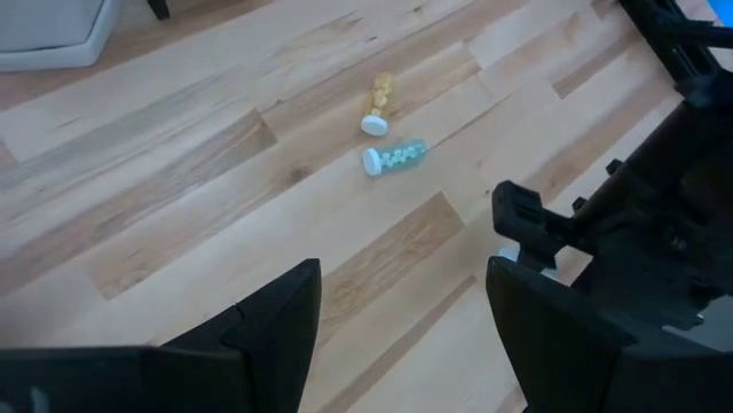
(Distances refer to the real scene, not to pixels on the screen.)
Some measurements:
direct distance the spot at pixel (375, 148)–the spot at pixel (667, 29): 489 mm.
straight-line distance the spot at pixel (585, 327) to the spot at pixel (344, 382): 307 mm.
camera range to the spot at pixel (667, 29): 531 mm.
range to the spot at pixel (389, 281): 364 mm.
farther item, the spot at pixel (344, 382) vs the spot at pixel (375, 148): The spot at pixel (375, 148).
